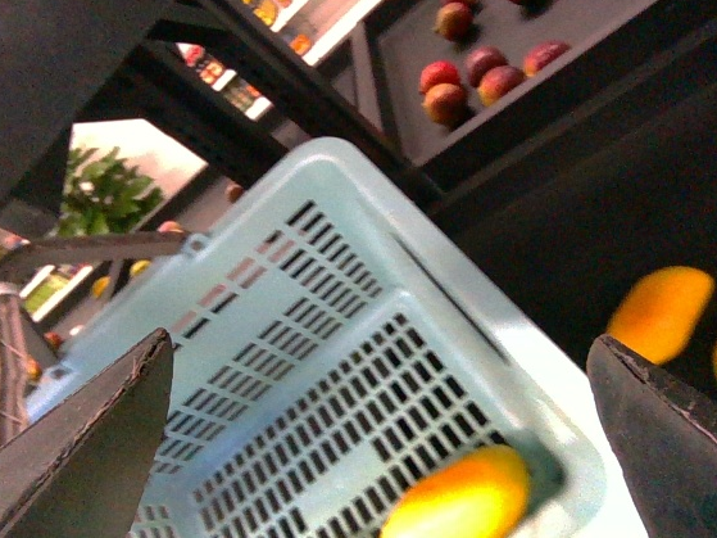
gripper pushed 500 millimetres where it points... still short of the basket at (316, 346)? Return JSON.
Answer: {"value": false}
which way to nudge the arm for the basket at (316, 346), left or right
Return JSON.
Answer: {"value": "left"}
